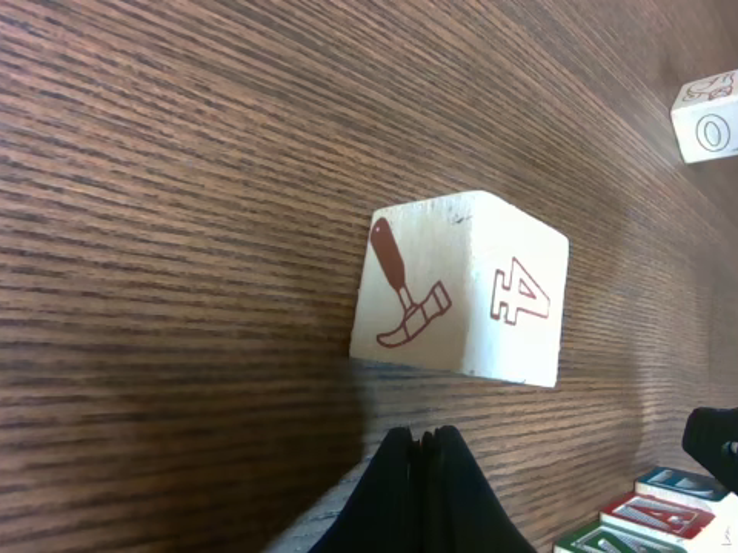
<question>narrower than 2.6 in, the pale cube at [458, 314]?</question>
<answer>Yes.</answer>
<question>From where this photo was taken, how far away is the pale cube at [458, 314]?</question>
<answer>Around 0.081 m.</answer>
